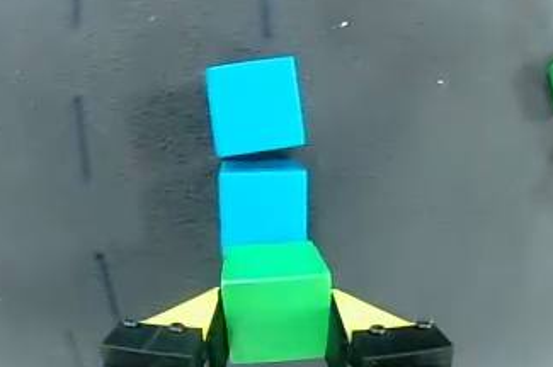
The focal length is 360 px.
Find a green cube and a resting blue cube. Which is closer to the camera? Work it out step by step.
Green cube: at (278, 286), depth ≈ 9.1 cm
Resting blue cube: at (254, 101), depth ≈ 11.5 cm
Depths: 9.1 < 11.5
Closer: green cube
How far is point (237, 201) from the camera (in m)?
0.119
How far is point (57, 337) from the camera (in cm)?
14.7
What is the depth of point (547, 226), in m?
0.170
